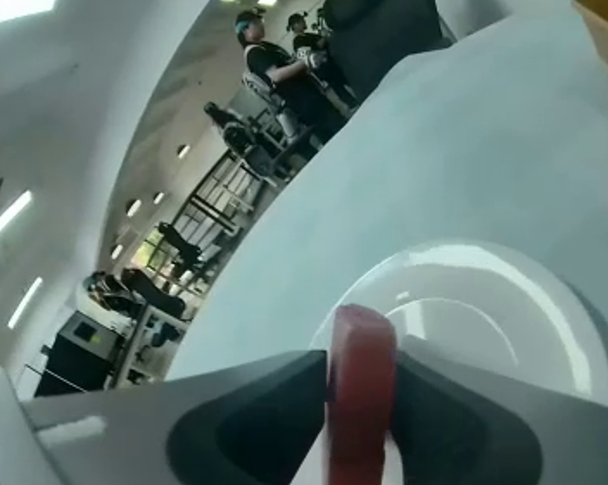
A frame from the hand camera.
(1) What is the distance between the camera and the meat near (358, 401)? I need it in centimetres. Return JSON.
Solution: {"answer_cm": 7.7}
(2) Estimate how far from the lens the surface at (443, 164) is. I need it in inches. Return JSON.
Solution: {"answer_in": 7.0}
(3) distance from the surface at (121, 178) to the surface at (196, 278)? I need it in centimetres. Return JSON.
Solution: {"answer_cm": 211.4}
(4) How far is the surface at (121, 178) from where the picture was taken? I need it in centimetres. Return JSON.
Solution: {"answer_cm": 405.2}
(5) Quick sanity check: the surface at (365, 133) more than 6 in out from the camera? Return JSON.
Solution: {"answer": true}
